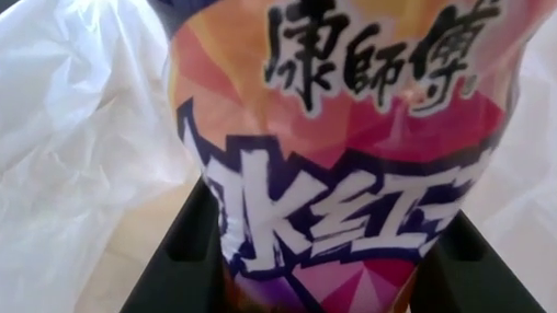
How far is point (x=190, y=229) from where the picture was taken?
A) 5 centimetres
B) 9 centimetres

B

Need to know if point (x=486, y=255) is further from the camera than point (x=541, y=138).
A) Yes
B) No

B

what is distance of point (x=83, y=252) to the camera
A) 15 centimetres
B) 23 centimetres
C) 34 centimetres

A

farther from camera: point (x=118, y=188) or point (x=520, y=213)?
A) point (x=118, y=188)
B) point (x=520, y=213)

A

Distance of point (x=54, y=243) from the lens?
A) 5 centimetres
B) 23 centimetres
C) 14 centimetres
D) 8 centimetres

C

Estimate the true distance between point (x=486, y=255) and point (x=54, y=243).
A) 9 centimetres
B) 15 centimetres
C) 25 centimetres
D) 41 centimetres

B

